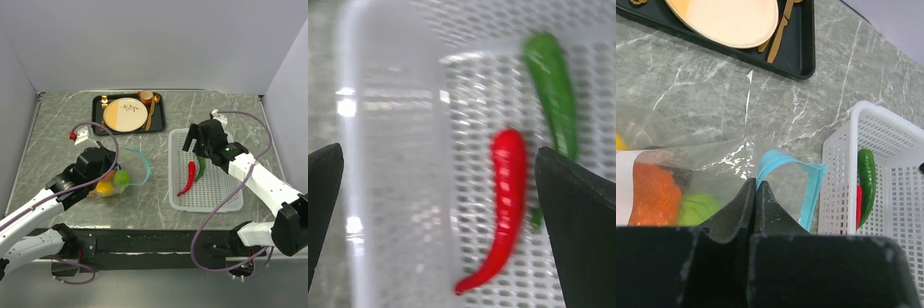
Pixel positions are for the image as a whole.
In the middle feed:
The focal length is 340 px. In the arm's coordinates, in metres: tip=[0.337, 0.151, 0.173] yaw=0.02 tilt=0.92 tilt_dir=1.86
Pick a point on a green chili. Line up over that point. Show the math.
Green chili: pixel (552, 92)
Where the gripper would land: (495, 135)
Offset right in the picture ≈ 0.045 m
Offset up in the picture ≈ 0.034 m
Picture right, in the arm's axes = (cos(yaw), sin(yaw)) = (cos(0.02), sin(0.02)) = (1.000, 0.020)
Picture up, in the arm's axes = (-sin(yaw), cos(yaw)) = (-0.020, 1.000)
Move = offset right × picture right + offset up × picture up = 0.045 × (1.000, 0.020) + 0.034 × (-0.020, 1.000) = (0.044, 0.035) m
Goal = tip + move = (0.337, 0.151) + (0.044, 0.035) = (0.381, 0.186) m
Distance to move = √(0.044² + 0.035²) = 0.056 m
Lined up already (within 0.02 m)? 0.056 ≥ 0.02, so no
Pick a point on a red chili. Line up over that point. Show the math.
Red chili: pixel (508, 200)
Where the gripper would land: (495, 135)
Offset right in the picture ≈ 0.011 m
Offset up in the picture ≈ -0.051 m
Picture right, in the arm's axes = (cos(yaw), sin(yaw)) = (cos(0.02), sin(0.02)) = (1.000, 0.020)
Picture up, in the arm's axes = (-sin(yaw), cos(yaw)) = (-0.020, 1.000)
Move = offset right × picture right + offset up × picture up = 0.011 × (1.000, 0.020) + (-0.051) × (-0.020, 1.000) = (0.012, -0.051) m
Goal = tip + move = (0.337, 0.151) + (0.012, -0.051) = (0.349, 0.100) m
Distance to move = √(0.012² + (-0.051)²) = 0.052 m
Lined up already (within 0.02 m)? 0.052 ≥ 0.02, so no
